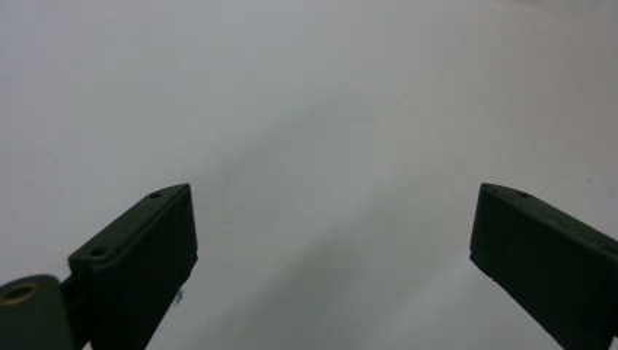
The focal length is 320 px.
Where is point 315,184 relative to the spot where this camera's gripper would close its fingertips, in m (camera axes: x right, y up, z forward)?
(-0.006, 0.003, 0.054)

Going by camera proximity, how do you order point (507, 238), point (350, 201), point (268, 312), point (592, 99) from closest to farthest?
point (507, 238) < point (268, 312) < point (350, 201) < point (592, 99)

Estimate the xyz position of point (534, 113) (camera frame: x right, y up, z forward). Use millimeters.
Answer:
(130, 36, 181)

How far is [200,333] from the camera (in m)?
0.137

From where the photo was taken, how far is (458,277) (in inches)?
5.60

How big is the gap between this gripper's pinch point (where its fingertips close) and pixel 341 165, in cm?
6.0

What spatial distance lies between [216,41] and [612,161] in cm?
24.9

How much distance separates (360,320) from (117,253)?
10.7 centimetres

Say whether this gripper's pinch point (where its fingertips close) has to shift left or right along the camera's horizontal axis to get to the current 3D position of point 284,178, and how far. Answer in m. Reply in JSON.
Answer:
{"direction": "left", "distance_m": 0.023}

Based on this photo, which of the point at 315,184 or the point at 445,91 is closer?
the point at 315,184

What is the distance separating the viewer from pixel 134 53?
223 millimetres

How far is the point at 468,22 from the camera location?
21.9 cm

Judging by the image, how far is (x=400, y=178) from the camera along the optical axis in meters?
0.166

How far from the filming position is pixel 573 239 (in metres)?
0.065

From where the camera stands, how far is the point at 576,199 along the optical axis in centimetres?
15.6

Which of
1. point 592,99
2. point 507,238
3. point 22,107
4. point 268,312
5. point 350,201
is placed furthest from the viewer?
point 22,107

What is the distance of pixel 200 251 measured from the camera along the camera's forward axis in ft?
0.504

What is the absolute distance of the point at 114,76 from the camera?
213mm

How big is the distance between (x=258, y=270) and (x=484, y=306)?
101 millimetres

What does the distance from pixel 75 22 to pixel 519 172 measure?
0.324 metres

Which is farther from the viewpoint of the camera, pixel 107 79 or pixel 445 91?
pixel 107 79

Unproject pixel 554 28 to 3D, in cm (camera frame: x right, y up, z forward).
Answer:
(16.6, 9.9, 21.2)

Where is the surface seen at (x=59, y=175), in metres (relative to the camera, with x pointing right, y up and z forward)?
(-0.142, 0.000, 0.178)

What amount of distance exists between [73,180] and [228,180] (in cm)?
8.9

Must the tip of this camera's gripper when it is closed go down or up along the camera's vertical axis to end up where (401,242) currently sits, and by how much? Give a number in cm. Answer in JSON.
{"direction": "down", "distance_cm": 2.5}

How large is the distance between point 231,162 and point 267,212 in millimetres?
37

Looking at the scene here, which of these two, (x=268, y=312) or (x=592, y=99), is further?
(x=592, y=99)
